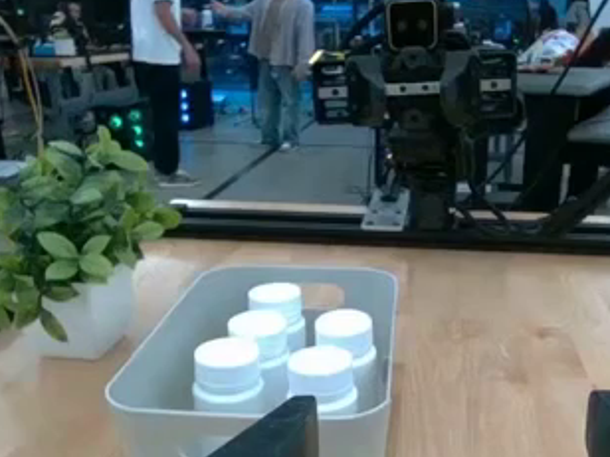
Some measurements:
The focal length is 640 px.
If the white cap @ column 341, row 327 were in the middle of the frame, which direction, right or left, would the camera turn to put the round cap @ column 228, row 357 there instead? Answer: Left.
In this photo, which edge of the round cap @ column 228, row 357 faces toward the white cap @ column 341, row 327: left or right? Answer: Right.
